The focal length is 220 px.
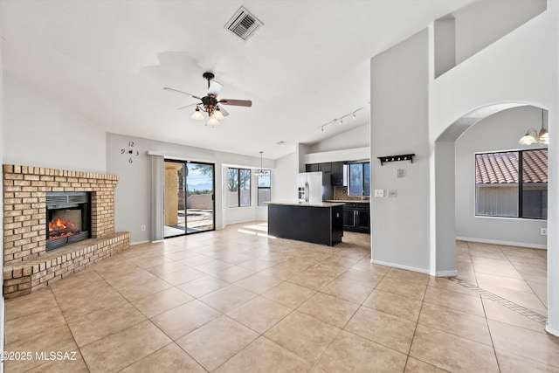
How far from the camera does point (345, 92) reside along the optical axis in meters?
4.77

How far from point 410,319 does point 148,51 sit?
425 centimetres

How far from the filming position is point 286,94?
446 cm

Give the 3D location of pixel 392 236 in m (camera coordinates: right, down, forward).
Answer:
(1.87, 0.82, 3.71)

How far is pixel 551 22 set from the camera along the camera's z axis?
1989 mm

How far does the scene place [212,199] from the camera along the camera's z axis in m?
7.30

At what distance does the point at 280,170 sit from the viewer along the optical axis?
9.44m

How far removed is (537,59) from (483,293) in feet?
8.45

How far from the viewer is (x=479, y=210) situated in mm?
5328

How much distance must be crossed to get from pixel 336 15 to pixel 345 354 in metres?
3.62

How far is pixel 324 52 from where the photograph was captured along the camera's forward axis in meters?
3.40

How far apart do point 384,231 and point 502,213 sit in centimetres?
355

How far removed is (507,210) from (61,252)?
8711mm

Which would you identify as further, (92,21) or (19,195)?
(19,195)

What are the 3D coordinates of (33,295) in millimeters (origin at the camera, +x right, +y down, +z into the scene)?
(-3031, 1346, 2770)

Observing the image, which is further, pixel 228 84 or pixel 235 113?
pixel 235 113

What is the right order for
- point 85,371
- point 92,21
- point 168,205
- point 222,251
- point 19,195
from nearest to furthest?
point 85,371, point 92,21, point 19,195, point 222,251, point 168,205

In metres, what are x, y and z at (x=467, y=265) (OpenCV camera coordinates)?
(3.10, 1.31, 3.70)

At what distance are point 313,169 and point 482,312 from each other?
19.9 feet

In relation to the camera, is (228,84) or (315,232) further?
(315,232)

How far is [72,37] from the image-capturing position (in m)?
2.48

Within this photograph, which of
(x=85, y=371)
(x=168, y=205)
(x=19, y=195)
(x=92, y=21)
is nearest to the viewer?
(x=85, y=371)

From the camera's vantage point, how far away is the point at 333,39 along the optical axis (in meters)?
3.18
